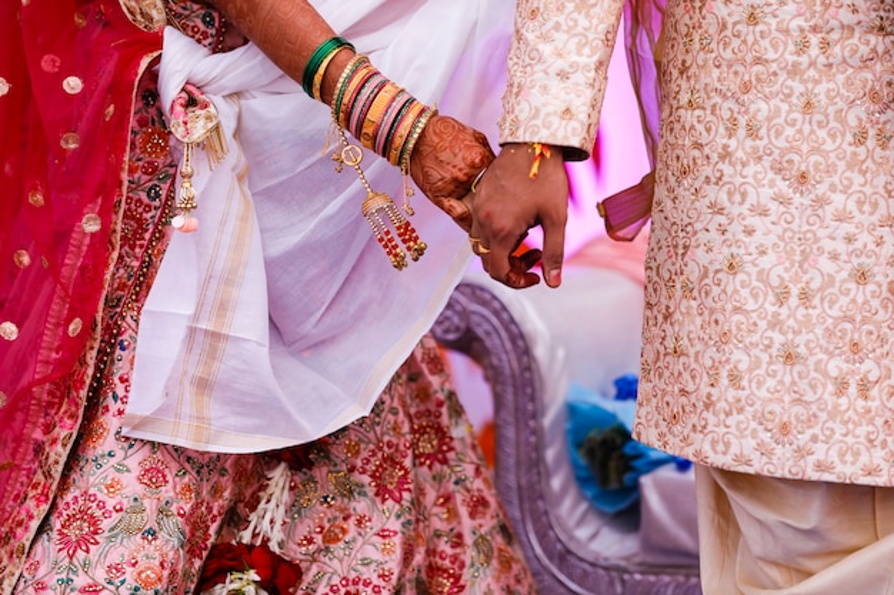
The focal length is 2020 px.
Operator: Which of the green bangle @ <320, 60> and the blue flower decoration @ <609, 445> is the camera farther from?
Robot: The blue flower decoration.
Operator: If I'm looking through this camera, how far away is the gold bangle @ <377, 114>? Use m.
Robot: 1.64 metres.
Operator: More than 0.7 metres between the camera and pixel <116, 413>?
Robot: Yes.
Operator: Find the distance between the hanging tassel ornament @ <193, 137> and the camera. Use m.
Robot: 1.70 metres.
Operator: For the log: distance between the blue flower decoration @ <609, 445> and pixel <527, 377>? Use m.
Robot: 0.13 metres.
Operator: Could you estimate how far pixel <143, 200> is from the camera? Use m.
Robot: 1.76 metres.
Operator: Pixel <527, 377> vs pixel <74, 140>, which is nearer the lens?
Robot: Pixel <74, 140>.
